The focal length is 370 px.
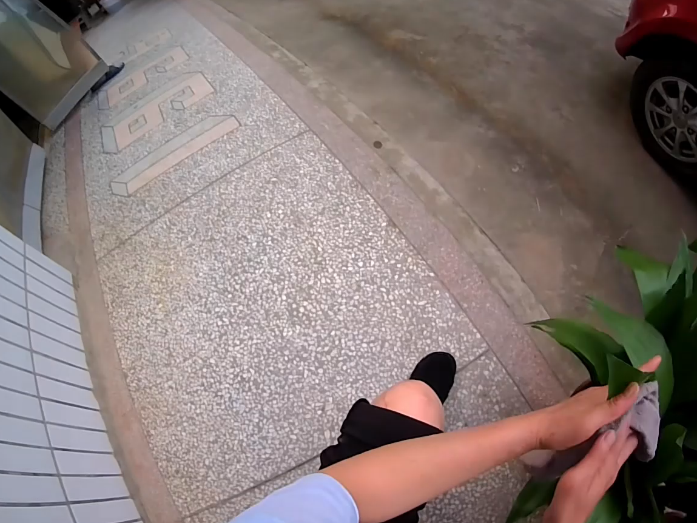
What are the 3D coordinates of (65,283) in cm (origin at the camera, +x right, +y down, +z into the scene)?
(-91.0, 5.2, 94.4)

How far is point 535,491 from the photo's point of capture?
40.2 centimetres

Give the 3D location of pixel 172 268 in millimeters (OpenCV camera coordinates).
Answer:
(-523, 16, 1019)

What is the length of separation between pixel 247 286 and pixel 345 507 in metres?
0.759

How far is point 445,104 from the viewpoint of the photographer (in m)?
1.233

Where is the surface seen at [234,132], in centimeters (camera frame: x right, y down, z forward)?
(-40.9, -47.8, 125.9)

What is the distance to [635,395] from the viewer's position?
0.768 ft

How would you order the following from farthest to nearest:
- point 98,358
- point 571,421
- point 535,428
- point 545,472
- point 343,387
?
point 98,358, point 343,387, point 545,472, point 535,428, point 571,421

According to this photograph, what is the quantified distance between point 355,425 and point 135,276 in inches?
37.15

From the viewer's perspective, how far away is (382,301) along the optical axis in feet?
2.994

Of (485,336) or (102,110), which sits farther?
(102,110)

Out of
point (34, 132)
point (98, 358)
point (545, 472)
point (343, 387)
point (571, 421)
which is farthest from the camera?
point (34, 132)

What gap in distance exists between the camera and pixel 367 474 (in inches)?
11.77

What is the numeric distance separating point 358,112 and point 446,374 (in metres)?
0.907

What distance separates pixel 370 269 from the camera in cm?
95.5

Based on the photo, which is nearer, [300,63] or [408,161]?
[408,161]

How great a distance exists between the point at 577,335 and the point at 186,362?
0.888 metres

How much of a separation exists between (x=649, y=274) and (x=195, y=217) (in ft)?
3.845

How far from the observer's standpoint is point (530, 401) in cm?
75.8

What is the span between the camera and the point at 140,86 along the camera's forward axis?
1467 mm

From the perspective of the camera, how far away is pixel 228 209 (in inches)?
43.06

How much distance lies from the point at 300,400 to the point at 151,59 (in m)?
1.924

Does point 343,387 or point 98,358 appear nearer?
point 343,387
